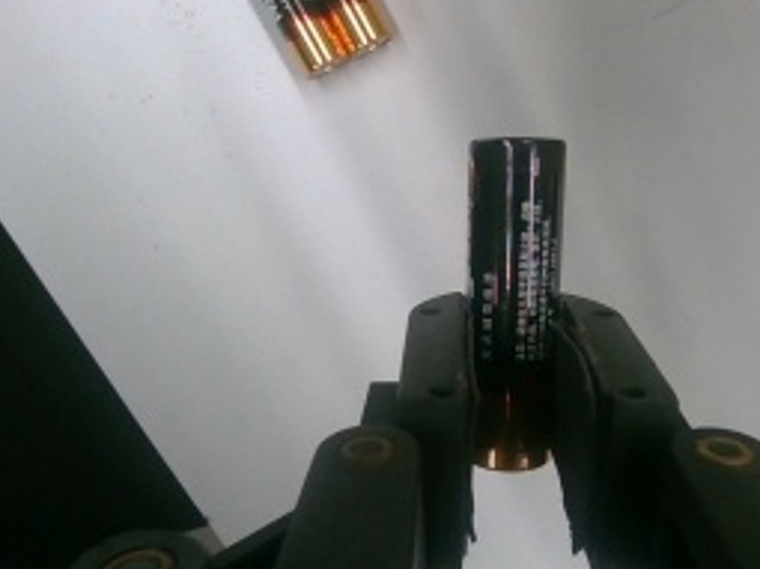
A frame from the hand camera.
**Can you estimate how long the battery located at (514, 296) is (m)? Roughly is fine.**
0.05 metres.

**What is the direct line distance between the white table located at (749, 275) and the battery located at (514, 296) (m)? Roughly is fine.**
0.15 metres.

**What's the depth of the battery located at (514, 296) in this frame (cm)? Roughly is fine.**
10 centimetres.

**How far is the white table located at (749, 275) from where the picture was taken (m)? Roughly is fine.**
0.22 metres.

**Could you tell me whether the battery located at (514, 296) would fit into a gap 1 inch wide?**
Yes.

